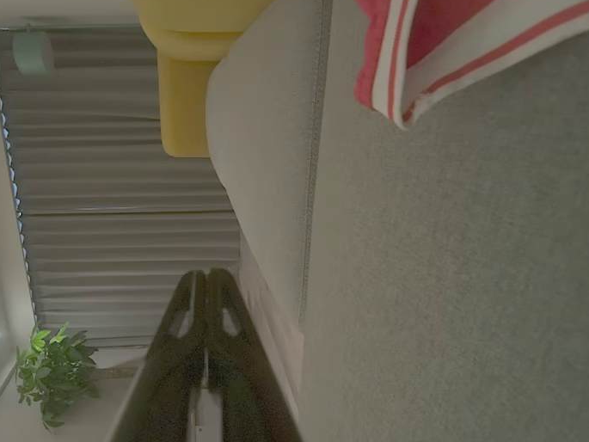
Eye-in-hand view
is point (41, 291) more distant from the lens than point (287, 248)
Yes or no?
yes
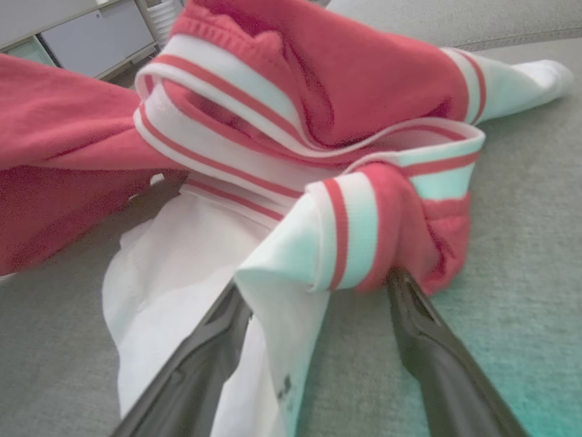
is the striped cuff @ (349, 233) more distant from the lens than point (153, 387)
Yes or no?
yes
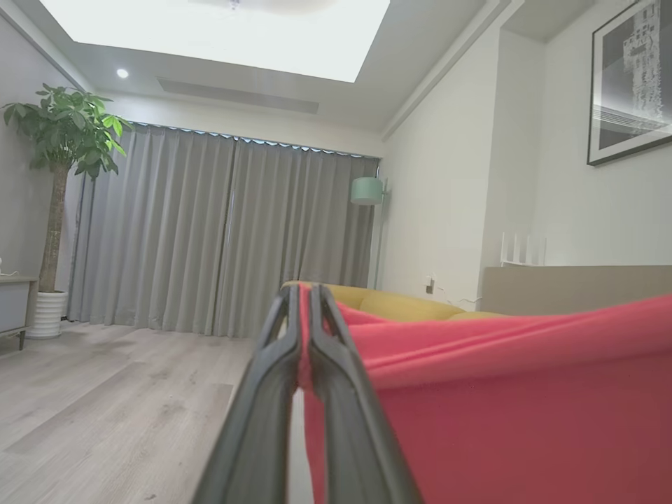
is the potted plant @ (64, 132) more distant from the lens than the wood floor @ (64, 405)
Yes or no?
yes
